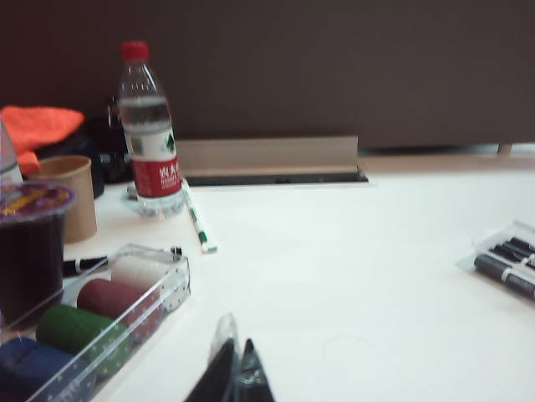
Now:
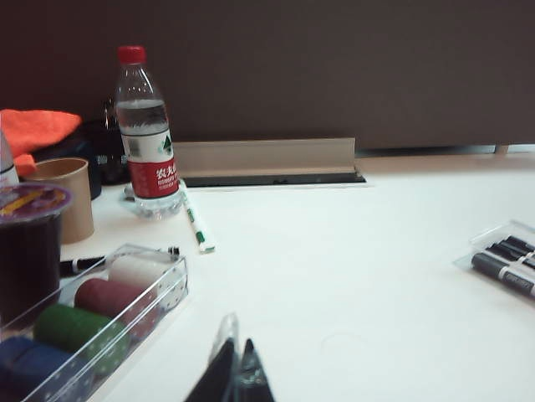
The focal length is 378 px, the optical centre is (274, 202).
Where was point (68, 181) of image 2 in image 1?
[71, 179]
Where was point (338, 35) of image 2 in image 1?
[341, 34]
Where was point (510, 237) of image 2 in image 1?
[513, 238]
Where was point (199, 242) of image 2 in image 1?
[201, 242]
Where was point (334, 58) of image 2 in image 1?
[338, 57]
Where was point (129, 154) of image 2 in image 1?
[132, 153]
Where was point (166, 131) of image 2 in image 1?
[169, 130]
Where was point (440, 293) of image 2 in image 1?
[443, 295]
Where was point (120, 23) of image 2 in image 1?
[123, 20]
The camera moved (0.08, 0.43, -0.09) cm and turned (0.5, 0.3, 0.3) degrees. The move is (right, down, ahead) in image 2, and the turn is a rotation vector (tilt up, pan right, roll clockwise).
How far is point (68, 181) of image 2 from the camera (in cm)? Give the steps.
Match in image 1: (71, 179)
Lens distortion: small
Corrected for the turn = (71, 179) rotated by (-0.5, -0.3, -0.3) degrees = (68, 183)
Shift in y = 183 - 181 = 2 px, too small to triangulate
Estimated depth: about 44.8 cm
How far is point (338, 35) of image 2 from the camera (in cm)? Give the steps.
Match in image 1: (341, 34)
Lens distortion: small
Corrected for the turn = (341, 34) rotated by (-0.5, -0.3, -0.3) degrees = (338, 38)
Shift in y = 38 - 35 = 3 px, too small to triangulate
Estimated depth: about 64.8 cm
